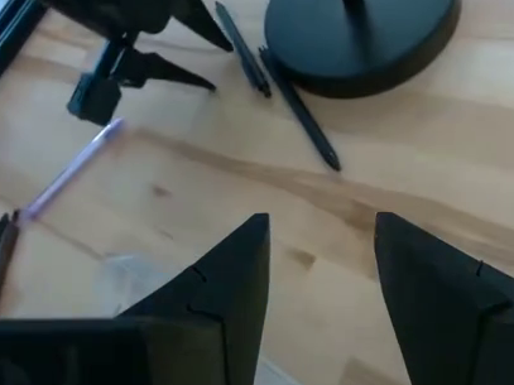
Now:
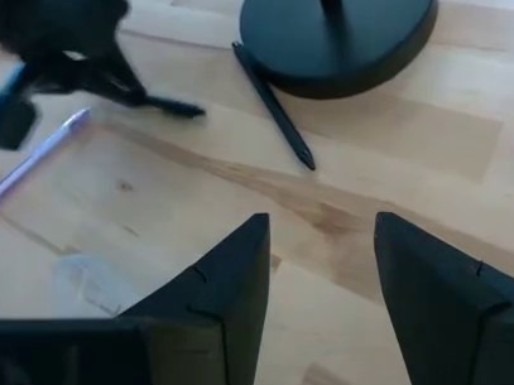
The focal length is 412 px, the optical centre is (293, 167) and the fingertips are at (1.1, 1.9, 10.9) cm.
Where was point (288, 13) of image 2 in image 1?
[311, 14]
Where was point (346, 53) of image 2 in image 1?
[370, 52]
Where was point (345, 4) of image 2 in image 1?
[367, 4]
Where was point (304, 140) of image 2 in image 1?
[329, 139]
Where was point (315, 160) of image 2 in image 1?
[340, 158]
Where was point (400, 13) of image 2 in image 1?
[423, 10]
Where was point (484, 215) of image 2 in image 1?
out of view
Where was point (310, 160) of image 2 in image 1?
[334, 159]
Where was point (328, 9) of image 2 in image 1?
[351, 9]
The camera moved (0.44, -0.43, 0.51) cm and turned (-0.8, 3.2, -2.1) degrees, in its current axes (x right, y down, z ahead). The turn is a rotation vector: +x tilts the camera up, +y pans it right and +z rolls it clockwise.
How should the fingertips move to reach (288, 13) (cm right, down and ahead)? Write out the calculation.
In image 1: (311, 14)
Lens distortion: small
Corrected for the turn = (311, 14) rotated by (0.8, -3.2, 2.1) degrees = (294, 8)
Disparity in x = 294 - 288 = 6 px, too small to triangulate
Depth by eye ≈ 32.2 cm
Right of the camera = (x - centre x) · depth / focal length = (288 - 293) · 32.2 / 412 = -0.4 cm
Down from the camera = (y - centre y) · depth / focal length = (13 - 167) · 32.2 / 412 = -12.0 cm
Offset = (right, down, depth) - fingertips = (-0.4, -12.0, 32.2) - (1.1, 1.9, 10.9) = (-1.5, -13.9, 21.3) cm
Between the fingers? no
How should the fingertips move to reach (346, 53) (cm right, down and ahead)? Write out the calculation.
In image 1: (370, 52)
Lens distortion: small
Corrected for the turn = (370, 52) rotated by (0.8, -3.2, 2.1) degrees = (351, 49)
Disparity in x = 351 - 346 = 5 px, too small to triangulate
Depth by eye ≈ 28.7 cm
Right of the camera = (x - centre x) · depth / focal length = (346 - 293) · 28.7 / 412 = 3.7 cm
Down from the camera = (y - centre y) · depth / focal length = (53 - 167) · 28.7 / 412 = -7.9 cm
Offset = (right, down, depth) - fingertips = (3.7, -7.9, 28.7) - (1.1, 1.9, 10.9) = (2.6, -9.8, 17.8) cm
Between the fingers? no
